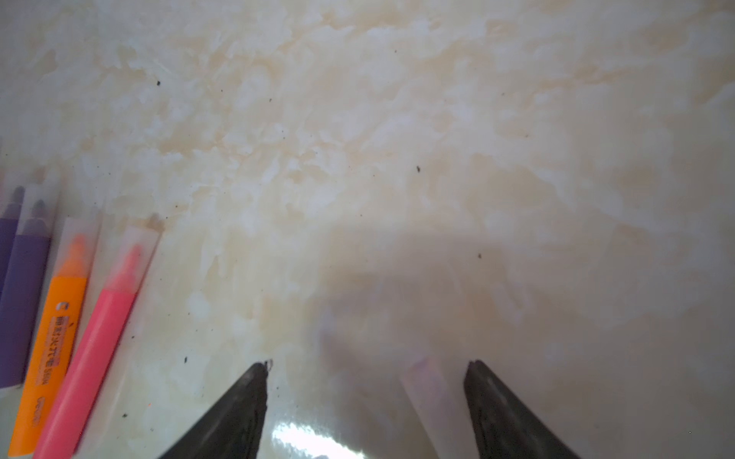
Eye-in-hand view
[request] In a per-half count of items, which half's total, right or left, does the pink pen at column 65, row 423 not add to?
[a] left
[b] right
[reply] b
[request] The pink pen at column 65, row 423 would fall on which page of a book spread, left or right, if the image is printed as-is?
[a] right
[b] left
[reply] b
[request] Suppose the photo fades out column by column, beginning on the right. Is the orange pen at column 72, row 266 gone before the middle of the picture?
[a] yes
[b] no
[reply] b
